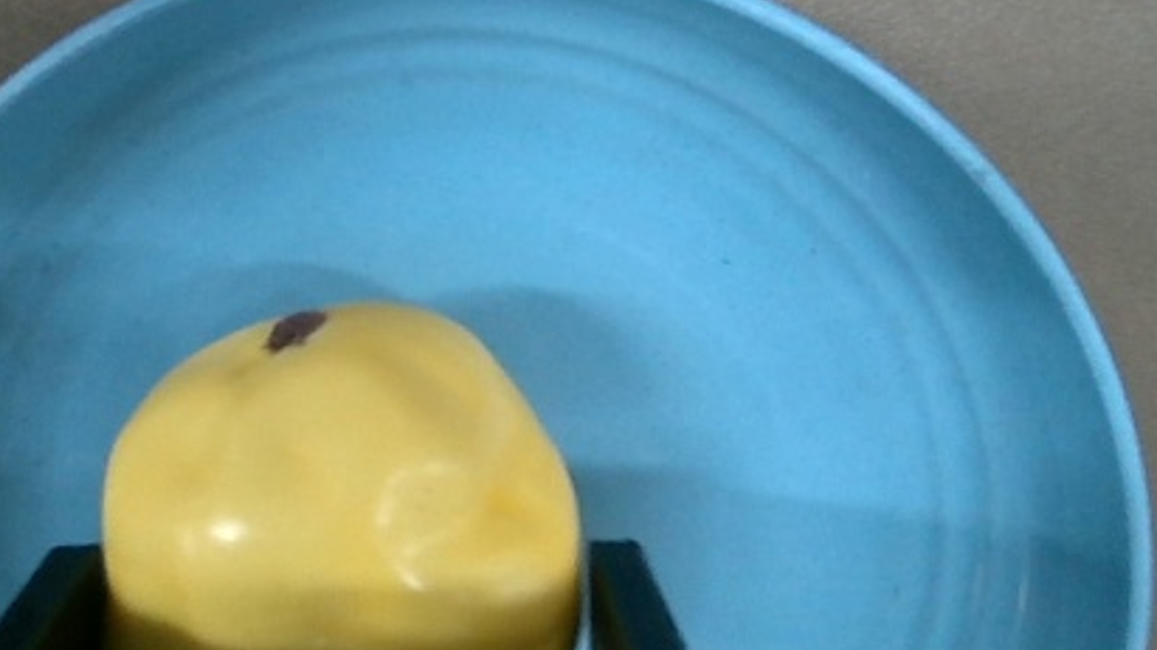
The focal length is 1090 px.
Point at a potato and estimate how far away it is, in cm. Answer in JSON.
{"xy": [344, 566], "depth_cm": 12.5}
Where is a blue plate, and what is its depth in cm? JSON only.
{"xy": [640, 229], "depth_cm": 16.2}
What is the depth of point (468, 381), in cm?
13.9
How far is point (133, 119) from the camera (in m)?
0.158
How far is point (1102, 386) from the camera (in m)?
0.139
